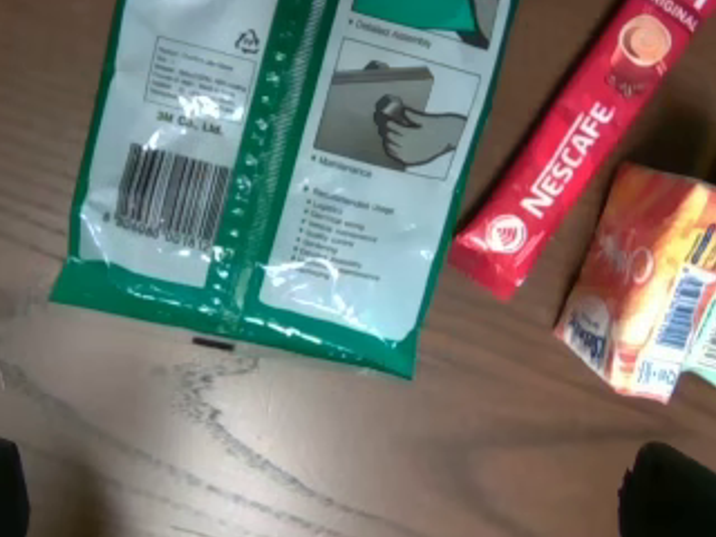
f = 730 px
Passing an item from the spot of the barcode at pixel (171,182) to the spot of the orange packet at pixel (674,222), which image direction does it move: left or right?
right
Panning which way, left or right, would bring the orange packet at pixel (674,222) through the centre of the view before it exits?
right
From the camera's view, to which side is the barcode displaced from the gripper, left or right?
left
